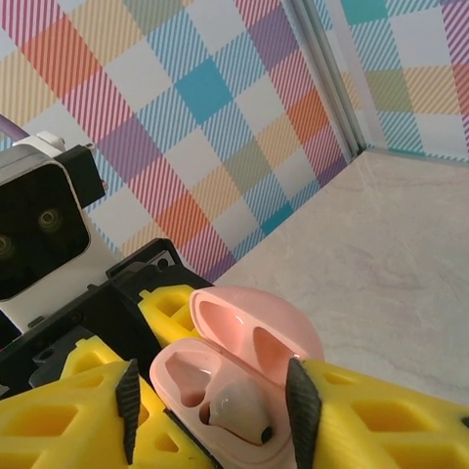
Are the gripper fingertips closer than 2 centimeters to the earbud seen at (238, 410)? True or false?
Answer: true
